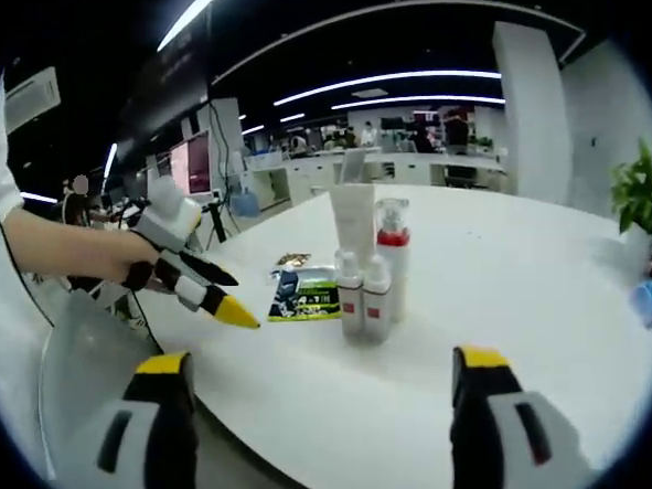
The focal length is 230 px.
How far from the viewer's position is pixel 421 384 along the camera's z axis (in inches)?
8.04

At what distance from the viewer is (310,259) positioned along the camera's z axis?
512 millimetres

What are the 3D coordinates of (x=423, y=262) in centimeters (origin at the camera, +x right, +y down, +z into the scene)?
(19.5, 3.5, 43.6)

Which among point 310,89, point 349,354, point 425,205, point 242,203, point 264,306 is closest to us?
point 349,354

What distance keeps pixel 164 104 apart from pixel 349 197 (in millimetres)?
738

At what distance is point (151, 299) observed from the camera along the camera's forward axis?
0.427 meters

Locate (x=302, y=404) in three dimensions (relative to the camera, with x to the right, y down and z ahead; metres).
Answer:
(-0.024, 0.172, 0.205)

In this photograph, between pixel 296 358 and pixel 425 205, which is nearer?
pixel 296 358

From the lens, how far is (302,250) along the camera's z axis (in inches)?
22.21

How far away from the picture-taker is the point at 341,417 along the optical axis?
0.185 metres

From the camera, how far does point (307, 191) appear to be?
2949mm

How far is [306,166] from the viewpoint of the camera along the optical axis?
2853mm

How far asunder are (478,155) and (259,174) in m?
3.643

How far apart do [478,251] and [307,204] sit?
69.6cm

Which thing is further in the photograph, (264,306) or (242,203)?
(242,203)

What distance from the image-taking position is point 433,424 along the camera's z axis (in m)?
0.156

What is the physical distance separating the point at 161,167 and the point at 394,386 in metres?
5.773

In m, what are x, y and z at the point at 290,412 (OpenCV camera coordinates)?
(-0.037, 0.178, 0.196)

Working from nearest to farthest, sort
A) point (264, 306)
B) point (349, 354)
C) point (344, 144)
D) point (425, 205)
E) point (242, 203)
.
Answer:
point (349, 354) < point (264, 306) < point (425, 205) < point (242, 203) < point (344, 144)

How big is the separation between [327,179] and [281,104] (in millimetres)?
3606

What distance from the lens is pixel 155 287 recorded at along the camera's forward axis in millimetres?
241

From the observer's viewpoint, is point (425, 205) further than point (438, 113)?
No

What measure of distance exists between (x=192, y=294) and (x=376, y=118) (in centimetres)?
591.3
